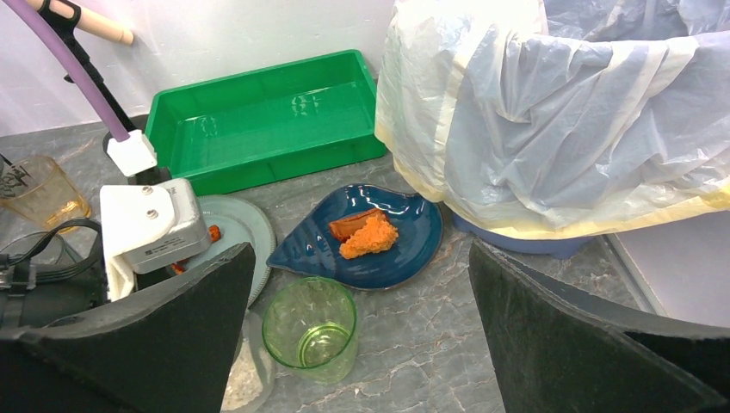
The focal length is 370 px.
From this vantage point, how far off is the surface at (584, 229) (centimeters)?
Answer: Maybe 32.9 centimeters.
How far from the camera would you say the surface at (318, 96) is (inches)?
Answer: It's roughly 27.3 inches from the lens.
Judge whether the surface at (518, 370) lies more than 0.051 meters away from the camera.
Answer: yes
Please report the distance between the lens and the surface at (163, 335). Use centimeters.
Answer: 8.3 centimeters, roughly.
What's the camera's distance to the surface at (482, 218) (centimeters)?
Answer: 36.4 centimeters, roughly.
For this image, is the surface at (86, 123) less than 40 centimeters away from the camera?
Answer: no
